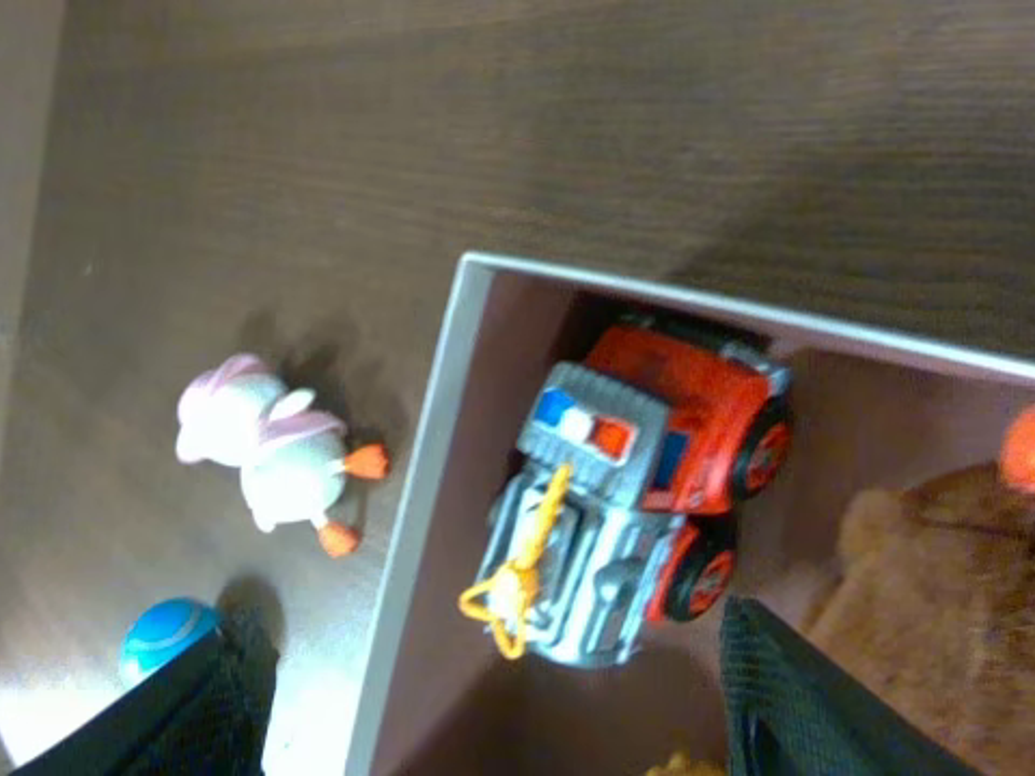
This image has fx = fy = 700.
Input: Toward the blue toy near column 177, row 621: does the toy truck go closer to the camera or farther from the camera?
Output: farther
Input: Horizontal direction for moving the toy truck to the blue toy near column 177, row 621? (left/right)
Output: left
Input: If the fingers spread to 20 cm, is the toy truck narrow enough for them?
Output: yes
